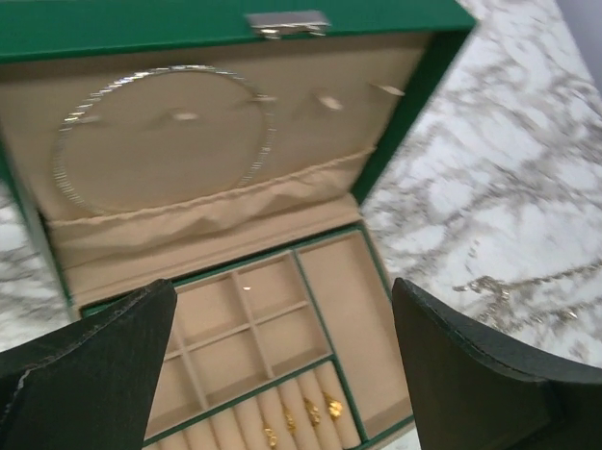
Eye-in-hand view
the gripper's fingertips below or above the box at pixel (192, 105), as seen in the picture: Below.
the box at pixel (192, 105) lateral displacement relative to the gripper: Left by 4.4 cm.
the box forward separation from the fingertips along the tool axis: 9.1 cm.
